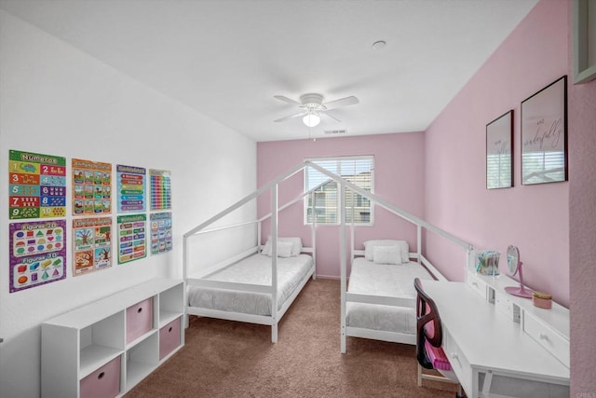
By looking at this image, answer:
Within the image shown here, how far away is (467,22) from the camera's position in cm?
161

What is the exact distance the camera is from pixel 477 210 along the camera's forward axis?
7.59ft

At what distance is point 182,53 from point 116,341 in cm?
219

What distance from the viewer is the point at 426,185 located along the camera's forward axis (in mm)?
4219

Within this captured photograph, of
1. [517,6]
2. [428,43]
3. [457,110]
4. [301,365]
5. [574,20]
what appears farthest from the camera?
[457,110]

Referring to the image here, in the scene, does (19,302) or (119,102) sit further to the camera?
(119,102)

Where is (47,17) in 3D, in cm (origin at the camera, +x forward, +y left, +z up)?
(158, 152, 110)

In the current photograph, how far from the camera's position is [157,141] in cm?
268

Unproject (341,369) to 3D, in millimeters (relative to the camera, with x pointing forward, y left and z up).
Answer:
(2180, -362, -1425)

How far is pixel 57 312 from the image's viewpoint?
1799 mm

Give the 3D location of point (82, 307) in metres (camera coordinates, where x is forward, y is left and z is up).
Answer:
(1.93, 1.59, -0.80)

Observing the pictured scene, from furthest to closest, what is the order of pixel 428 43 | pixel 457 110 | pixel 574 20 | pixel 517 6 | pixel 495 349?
pixel 457 110 > pixel 428 43 > pixel 517 6 > pixel 495 349 > pixel 574 20

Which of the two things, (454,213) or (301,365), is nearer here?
(301,365)

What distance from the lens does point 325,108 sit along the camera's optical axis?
2785 millimetres

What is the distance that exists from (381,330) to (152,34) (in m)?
2.85

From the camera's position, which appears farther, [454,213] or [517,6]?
[454,213]

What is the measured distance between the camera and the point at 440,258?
344 centimetres

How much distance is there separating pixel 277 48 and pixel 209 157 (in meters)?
2.02

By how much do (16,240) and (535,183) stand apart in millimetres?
3097

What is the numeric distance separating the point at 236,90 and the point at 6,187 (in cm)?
185

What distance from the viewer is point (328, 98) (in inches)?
110

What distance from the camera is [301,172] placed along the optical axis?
190 inches

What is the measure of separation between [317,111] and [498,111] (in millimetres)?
1651
